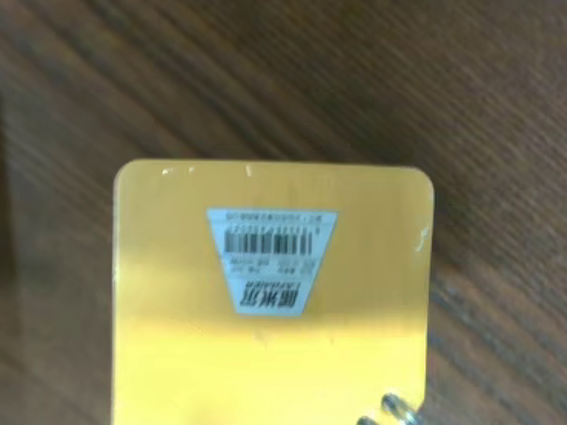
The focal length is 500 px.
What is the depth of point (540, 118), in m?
0.14
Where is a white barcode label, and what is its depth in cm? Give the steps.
Location: (271, 241)
Endpoints: (271, 210), (271, 315)
Size in pixels = 315 - 210 = 105 px
True size ~ 2.5 cm
Depth = focal length * true size / size in pixels = 500 * 2.5 / 105 = 11.9 cm
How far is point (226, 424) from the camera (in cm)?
12.4
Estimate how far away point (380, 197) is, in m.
0.12
